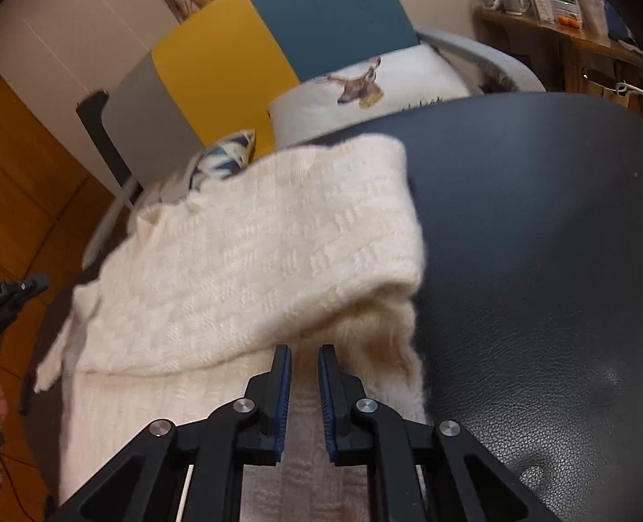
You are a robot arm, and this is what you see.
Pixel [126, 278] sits 26.3 cm from the camera.
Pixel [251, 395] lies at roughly 8.3 cm from the camera.
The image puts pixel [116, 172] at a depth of 94.5 cm.
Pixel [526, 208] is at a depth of 14.9 cm.
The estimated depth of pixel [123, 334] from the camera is 20.4 cm.
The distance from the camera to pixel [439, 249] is 16.1 cm.
